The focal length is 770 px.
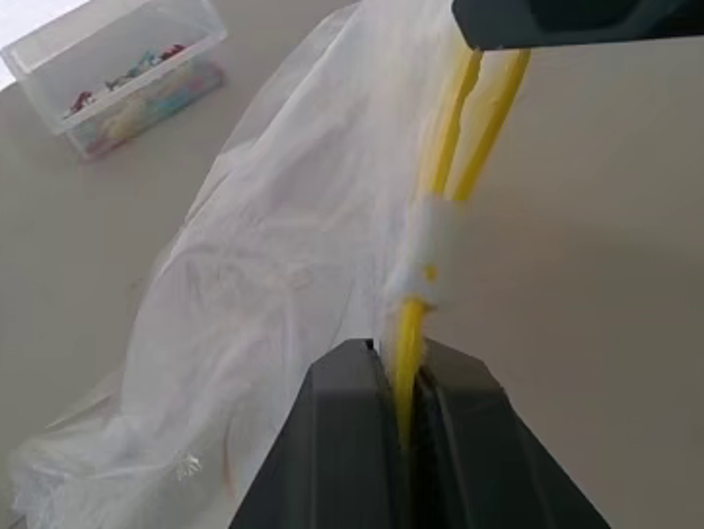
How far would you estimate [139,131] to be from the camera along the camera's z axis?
1.349 feet

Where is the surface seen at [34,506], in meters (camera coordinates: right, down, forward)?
(-0.092, 0.070, 0.214)

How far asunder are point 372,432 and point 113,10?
47.3 cm

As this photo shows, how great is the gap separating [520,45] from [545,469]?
43mm

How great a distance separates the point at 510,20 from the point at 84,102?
415mm

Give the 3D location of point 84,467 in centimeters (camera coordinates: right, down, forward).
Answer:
(-7.3, 5.6, 20.4)

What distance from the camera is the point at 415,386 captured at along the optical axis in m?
0.080

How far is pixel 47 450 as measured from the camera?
22.6 centimetres

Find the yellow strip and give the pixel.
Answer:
(444, 146)

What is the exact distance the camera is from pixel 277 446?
0.239ft

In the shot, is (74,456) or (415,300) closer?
(415,300)

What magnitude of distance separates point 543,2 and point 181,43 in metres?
0.417

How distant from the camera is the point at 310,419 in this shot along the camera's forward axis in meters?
0.074

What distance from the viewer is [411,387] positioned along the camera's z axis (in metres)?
0.081

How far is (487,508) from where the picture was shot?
0.212ft

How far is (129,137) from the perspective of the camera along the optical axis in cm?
41.0
